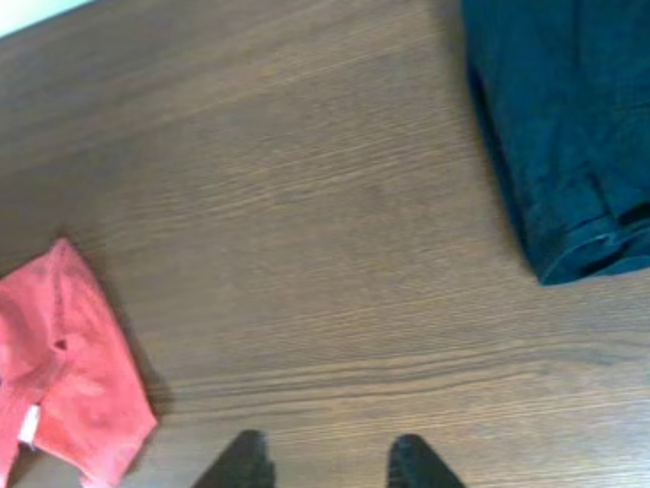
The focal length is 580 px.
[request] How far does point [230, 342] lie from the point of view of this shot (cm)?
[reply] 48.9 centimeters
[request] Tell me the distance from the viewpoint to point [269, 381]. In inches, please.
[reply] 18.7 inches
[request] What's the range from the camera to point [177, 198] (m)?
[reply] 0.520 meters
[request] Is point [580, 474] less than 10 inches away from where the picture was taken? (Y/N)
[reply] N
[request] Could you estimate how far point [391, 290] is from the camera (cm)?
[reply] 45.5 centimeters
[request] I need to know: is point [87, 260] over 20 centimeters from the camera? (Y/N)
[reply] Y
